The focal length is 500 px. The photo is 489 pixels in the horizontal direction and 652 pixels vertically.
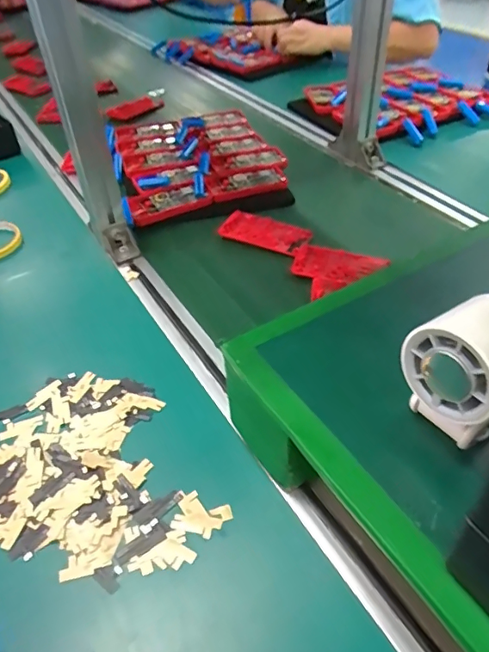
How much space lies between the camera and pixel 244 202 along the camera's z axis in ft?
2.38

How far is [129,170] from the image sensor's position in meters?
0.78

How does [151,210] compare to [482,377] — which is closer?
[482,377]

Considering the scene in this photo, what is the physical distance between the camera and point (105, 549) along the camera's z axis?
396mm

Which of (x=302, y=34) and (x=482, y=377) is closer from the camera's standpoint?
(x=482, y=377)

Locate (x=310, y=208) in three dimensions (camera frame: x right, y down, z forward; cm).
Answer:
(11.4, -20.3, 86.5)

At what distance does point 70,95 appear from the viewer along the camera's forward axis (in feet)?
1.70

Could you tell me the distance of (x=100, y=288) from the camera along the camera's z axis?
1.04 metres

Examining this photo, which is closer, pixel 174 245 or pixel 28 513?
pixel 28 513

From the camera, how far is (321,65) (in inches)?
45.33

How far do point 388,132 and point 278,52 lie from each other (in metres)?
0.42

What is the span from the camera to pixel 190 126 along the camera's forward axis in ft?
2.86

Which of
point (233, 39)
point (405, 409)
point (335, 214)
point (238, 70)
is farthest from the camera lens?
point (233, 39)

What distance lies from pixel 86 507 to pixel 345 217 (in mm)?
605

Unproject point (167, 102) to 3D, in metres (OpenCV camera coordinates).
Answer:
(-0.158, -0.459, 1.029)

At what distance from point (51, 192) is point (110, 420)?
1.746 feet

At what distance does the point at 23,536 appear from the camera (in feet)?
1.33

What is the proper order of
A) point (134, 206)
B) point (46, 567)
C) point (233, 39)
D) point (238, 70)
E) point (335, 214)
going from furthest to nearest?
1. point (233, 39)
2. point (238, 70)
3. point (335, 214)
4. point (134, 206)
5. point (46, 567)

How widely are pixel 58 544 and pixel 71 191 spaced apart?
2.156 feet

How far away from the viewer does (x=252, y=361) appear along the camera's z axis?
390 mm

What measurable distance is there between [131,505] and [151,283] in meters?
0.32

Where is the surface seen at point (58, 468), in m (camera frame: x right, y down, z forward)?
(-0.165, 0.126, 0.443)

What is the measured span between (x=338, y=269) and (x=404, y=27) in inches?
29.57
